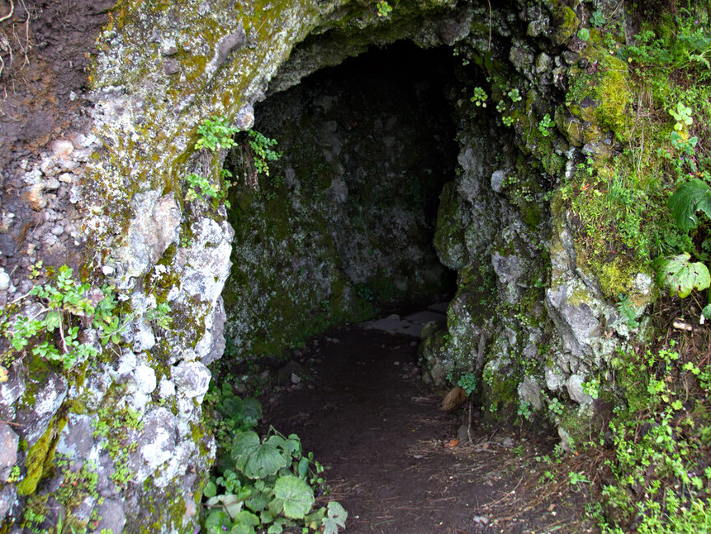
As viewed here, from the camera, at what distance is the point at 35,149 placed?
8.49 feet

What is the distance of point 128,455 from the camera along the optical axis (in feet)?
9.24

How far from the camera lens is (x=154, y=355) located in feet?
9.87

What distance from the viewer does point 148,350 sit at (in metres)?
2.98

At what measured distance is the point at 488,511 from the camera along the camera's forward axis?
11.7 ft

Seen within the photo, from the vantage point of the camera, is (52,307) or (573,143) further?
(573,143)

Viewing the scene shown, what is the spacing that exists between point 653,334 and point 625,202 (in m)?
0.97

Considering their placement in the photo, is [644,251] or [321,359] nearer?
[644,251]

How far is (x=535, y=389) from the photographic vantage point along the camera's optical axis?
4265 mm

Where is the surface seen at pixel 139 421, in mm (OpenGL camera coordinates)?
(-1141, -824, -2882)

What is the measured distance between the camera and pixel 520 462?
401cm

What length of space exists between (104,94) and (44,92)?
0.25m

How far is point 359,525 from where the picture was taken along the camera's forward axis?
3552 mm

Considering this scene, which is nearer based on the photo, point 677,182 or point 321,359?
point 677,182

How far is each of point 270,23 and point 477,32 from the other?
6.15ft

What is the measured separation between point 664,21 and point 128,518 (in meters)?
5.03

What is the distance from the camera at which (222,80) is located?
3.20m

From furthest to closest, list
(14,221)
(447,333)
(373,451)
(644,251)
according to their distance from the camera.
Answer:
(447,333), (373,451), (644,251), (14,221)

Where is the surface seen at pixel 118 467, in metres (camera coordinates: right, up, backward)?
(-1.20, -1.02, -2.76)

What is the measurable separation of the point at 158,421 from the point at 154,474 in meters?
0.28

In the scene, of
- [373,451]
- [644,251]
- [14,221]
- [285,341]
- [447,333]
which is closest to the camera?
[14,221]

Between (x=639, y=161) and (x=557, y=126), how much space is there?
2.28ft

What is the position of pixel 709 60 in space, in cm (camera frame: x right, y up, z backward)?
(278, 161, -380)
